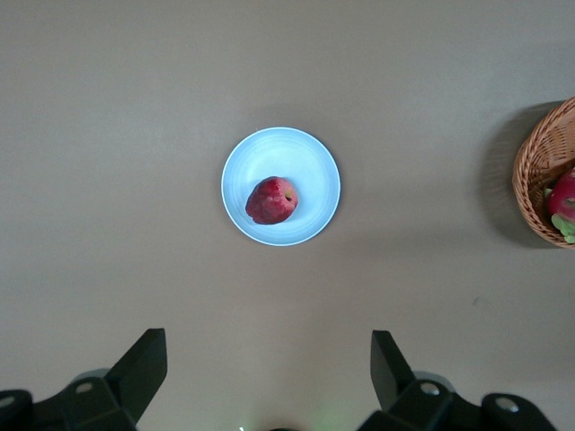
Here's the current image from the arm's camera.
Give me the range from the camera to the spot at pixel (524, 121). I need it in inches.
23 inches
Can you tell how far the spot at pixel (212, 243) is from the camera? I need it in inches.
25 inches
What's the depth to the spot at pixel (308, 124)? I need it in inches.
23 inches
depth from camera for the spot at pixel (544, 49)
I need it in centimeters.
56 centimeters
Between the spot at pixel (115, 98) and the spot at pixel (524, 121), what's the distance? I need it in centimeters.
69 centimeters
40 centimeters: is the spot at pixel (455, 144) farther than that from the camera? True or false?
true
